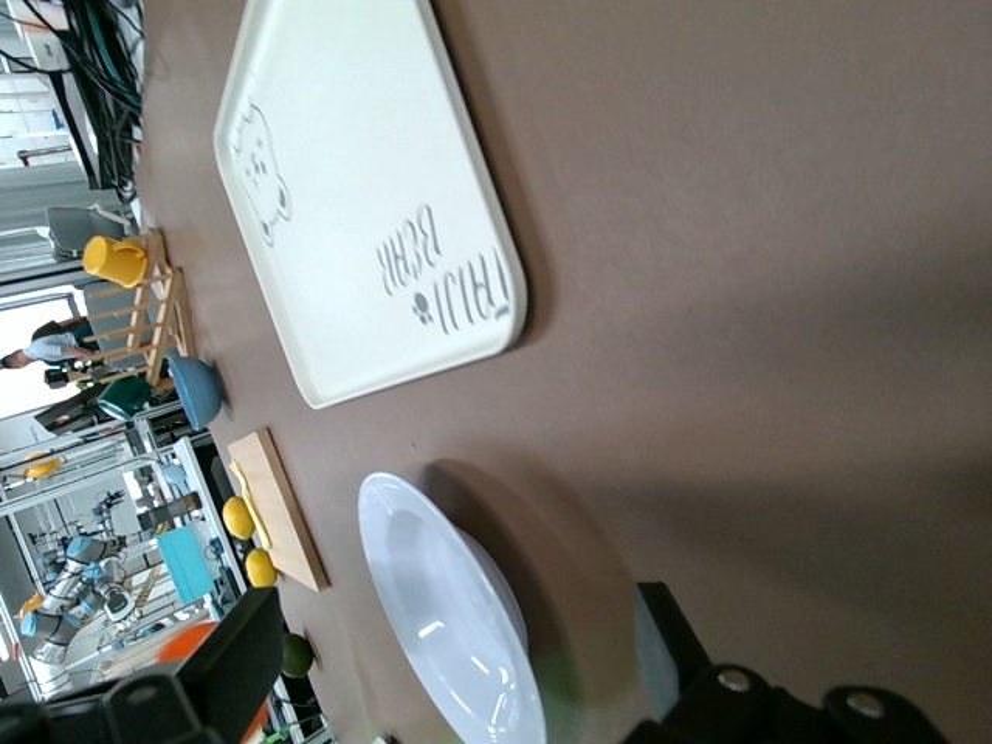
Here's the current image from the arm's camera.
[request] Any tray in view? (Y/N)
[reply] Y
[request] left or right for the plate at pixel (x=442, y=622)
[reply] left
